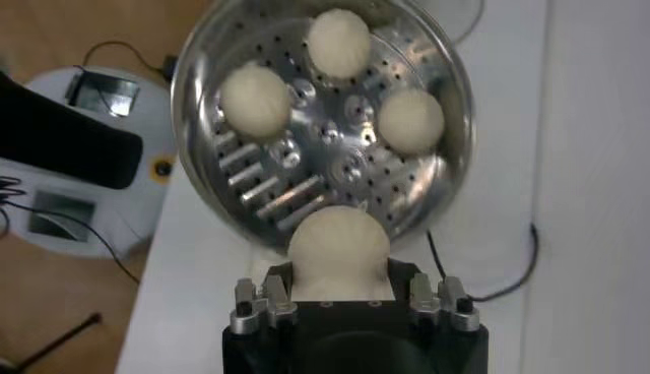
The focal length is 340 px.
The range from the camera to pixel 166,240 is 0.49 m.
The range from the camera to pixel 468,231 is 0.55 m.
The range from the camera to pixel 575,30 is 0.63 m.
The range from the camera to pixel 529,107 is 0.60 m.
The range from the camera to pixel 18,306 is 1.11 m.
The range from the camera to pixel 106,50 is 1.26 m.
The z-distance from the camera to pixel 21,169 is 0.93 m.
